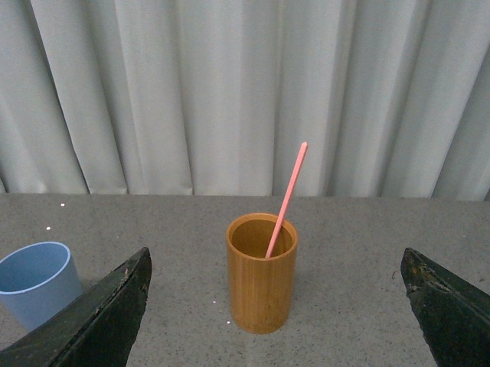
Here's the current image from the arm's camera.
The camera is 353 millimetres above the tabletop.
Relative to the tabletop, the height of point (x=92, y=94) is 217 millimetres.
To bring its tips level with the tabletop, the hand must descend 282 millimetres.
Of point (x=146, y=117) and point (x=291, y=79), point (x=291, y=79) is higher.
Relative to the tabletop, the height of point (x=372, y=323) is 0 millimetres.
